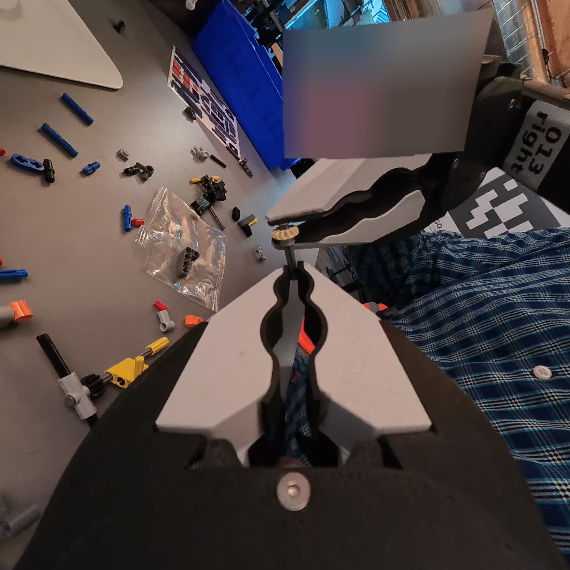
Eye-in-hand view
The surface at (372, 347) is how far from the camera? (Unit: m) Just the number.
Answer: 0.08
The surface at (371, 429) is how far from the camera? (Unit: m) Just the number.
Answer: 0.06
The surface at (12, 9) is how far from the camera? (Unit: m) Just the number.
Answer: 0.24
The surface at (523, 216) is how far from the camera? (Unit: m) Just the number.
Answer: 0.57
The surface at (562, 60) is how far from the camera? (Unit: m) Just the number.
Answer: 3.12
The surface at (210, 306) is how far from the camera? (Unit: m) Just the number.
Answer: 0.27
